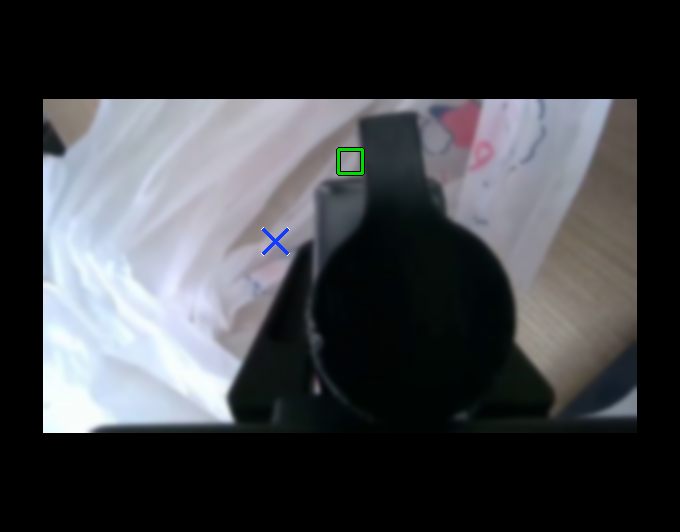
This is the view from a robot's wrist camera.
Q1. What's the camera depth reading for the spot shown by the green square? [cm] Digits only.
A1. 20.6

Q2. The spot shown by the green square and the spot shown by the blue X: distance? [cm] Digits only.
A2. 7.4

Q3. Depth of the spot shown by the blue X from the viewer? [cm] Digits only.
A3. 20.6

